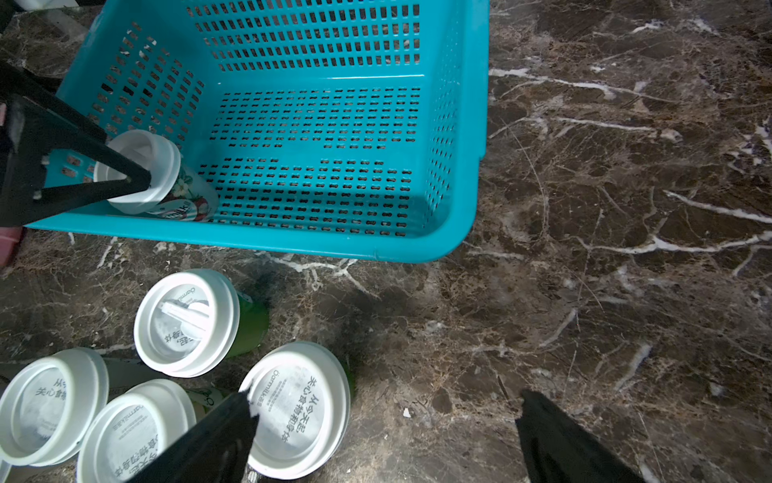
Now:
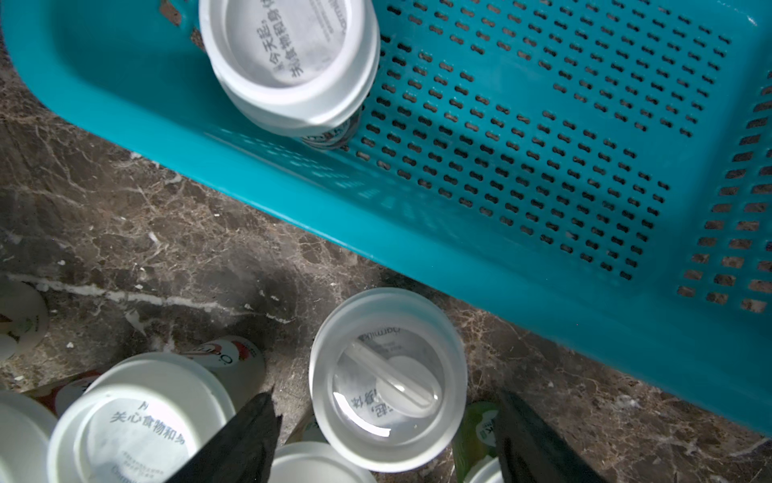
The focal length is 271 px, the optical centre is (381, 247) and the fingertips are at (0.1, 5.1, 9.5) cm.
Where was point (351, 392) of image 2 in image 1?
[164, 333]
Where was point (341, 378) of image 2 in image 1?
[158, 325]
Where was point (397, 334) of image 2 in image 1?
[193, 293]
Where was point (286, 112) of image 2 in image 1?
[131, 199]
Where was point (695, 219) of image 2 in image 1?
[426, 182]
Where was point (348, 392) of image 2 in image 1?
[162, 333]
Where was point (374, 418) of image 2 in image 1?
[178, 346]
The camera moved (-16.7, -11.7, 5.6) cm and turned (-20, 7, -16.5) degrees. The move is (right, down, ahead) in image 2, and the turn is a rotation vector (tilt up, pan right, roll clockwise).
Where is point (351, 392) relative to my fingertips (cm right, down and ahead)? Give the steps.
Match in image 1: (164, 333)
Lens distortion: small
Without the rotation = (164, 333) rotated by (20, -7, 16.5) degrees = (102, 165)
Disparity in x = 102 − 351 = -249 px
Pixels from centre = 102 − 381 = -279 px
Depth = (focal length × move right − pixels from centre × move ahead) / disparity = (271 × (-16.7) − (-279) × 5.6) / (-249) = (-4525.7 − (-1562.4)) / (-249) = -2963.3 / (-249) = 11.9 cm
Right of the camera ≈ -1.3 cm
Down from the camera ≈ 5.9 cm
Offset = (right, down, depth) − fingertips = (-1.3, 5.9, 11.9) − (0.1, 5.1, 9.5) = (-1.4, 0.8, 2.4) cm
Between the fingers? no
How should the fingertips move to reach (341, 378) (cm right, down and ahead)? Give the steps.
Match in image 1: (158, 325)
Lens distortion: small
Without the rotation = (158, 325) rotated by (20, -7, 16.5) degrees = (95, 154)
Disparity in x = 95 − 341 = -246 px
Pixels from centre = 95 − 381 = -286 px
Depth = (focal length × move right − pixels from centre × move ahead) / disparity = (271 × (-16.7) − (-286) × 5.6) / (-246) = (-4525.7 − (-1601.6)) / (-246) = -2924.1 / (-246) = 11.9 cm
Right of the camera ≈ -1.8 cm
Down from the camera ≈ 5.3 cm
Offset = (right, down, depth) − fingertips = (-1.8, 5.3, 11.9) − (0.1, 5.1, 9.5) = (-1.9, 0.2, 2.4) cm
Between the fingers? no
